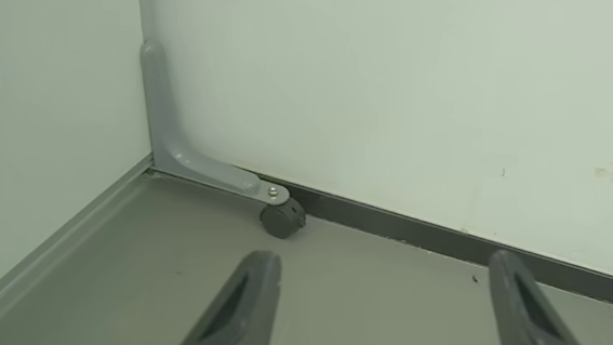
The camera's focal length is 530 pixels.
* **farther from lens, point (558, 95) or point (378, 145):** Point (378, 145)
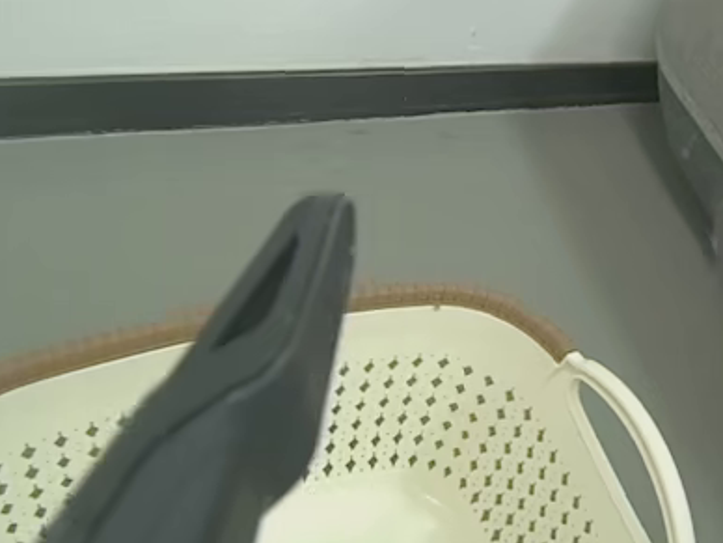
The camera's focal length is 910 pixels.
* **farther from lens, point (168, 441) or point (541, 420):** Point (541, 420)
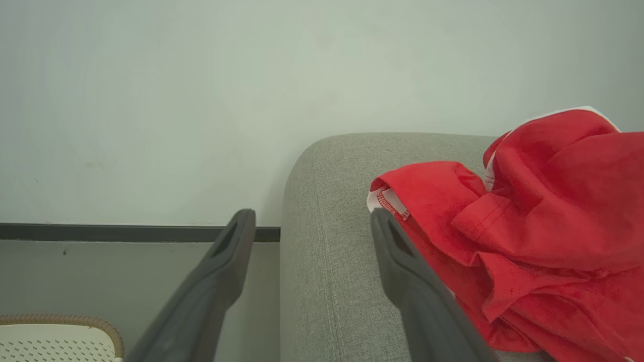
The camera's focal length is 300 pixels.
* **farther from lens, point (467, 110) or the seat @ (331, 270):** Point (467, 110)
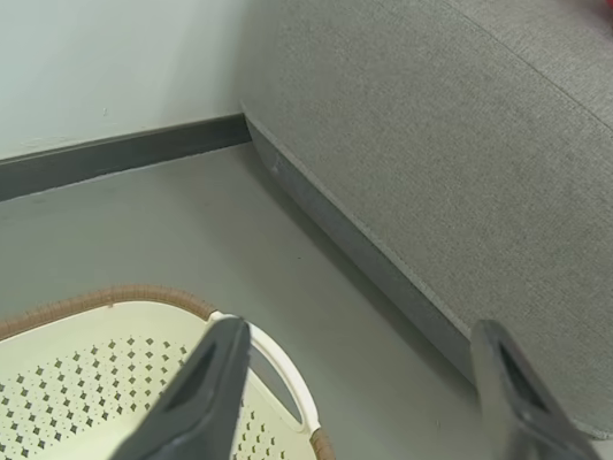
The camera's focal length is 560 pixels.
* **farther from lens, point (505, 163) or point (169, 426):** Point (505, 163)
